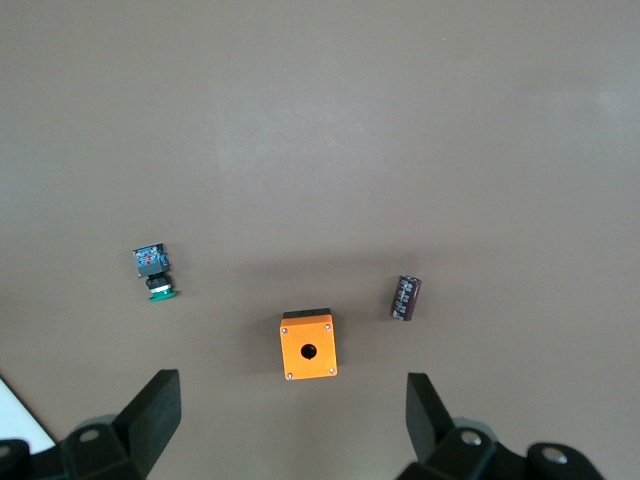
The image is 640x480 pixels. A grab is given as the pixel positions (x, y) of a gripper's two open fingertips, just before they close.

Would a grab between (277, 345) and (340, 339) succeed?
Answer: Yes

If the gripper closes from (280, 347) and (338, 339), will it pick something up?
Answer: Yes

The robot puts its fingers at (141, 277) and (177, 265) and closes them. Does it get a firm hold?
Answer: Yes

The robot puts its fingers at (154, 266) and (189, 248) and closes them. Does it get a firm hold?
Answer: No

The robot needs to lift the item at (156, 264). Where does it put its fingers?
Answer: [[138, 246], [175, 297]]

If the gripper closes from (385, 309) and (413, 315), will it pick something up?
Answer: Yes

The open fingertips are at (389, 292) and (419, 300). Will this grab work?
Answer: Yes

